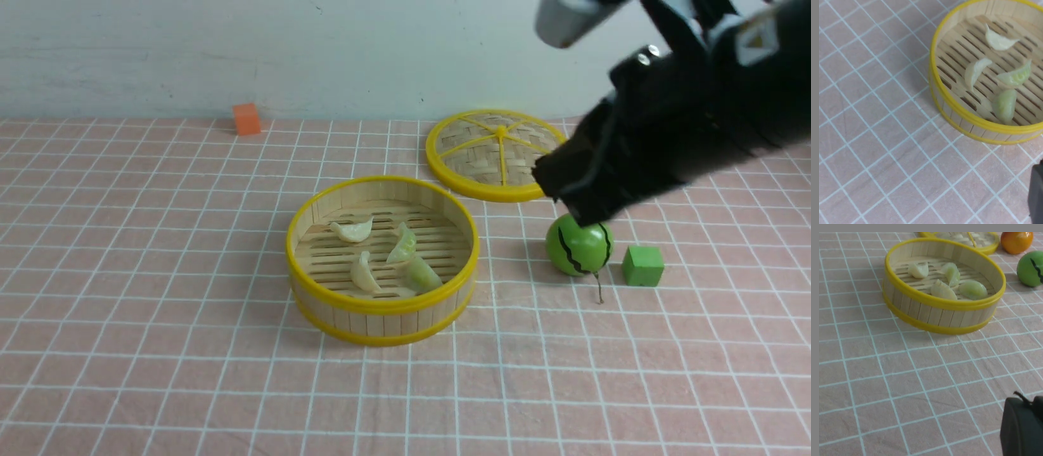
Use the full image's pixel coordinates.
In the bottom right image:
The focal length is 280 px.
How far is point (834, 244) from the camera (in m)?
0.63
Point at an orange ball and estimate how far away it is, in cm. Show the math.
Pixel: (1016, 241)
Edge pixels: (1001, 243), (1031, 243)
Size in pixels = 1031 - 1001 = 30 px
Real size ≈ 7.9 cm
Distance = focal length * real size / size in pixels = 280 * 7.9 / 30 = 73.7 cm
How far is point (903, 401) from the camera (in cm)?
37.5
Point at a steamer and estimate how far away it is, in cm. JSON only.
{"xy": [941, 304], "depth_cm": 44.5}
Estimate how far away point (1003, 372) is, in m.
0.45
